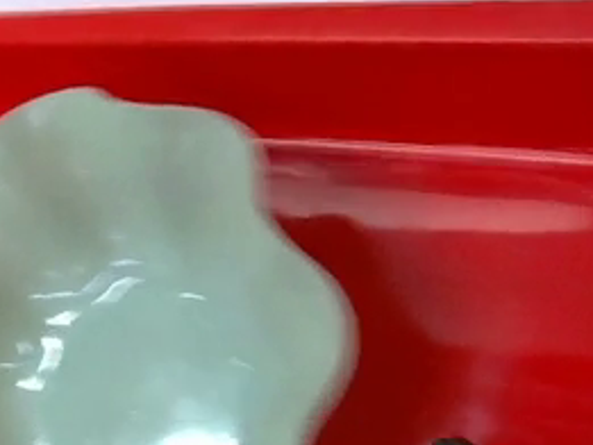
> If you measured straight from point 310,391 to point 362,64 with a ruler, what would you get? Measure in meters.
Somewhere around 0.105 m.
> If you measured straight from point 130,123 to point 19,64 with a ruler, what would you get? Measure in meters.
Somewhere around 0.070 m.
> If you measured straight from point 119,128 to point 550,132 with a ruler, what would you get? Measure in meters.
Somewhere around 0.149 m.
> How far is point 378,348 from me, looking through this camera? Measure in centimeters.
Maybe 33.0 cm.
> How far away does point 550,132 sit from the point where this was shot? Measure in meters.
About 0.310 m from the camera.
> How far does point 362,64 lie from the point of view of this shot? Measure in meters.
0.294 m.
